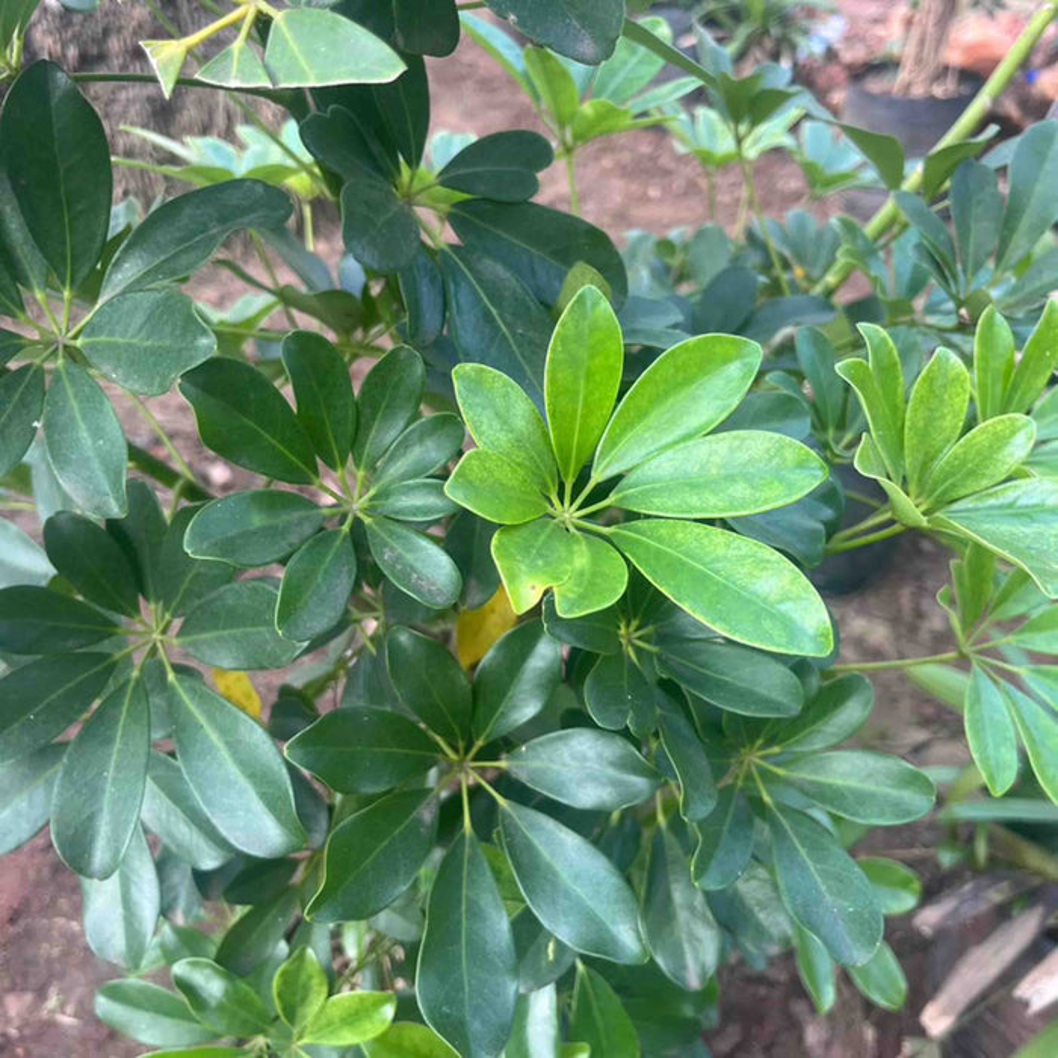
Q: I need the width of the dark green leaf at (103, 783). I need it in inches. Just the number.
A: 1.3
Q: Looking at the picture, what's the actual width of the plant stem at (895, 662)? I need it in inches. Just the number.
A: 0.2
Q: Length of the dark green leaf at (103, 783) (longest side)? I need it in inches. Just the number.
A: 3.2
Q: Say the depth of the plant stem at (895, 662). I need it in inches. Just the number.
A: 23.6
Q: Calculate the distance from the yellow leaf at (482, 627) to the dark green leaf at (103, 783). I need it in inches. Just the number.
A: 8.5
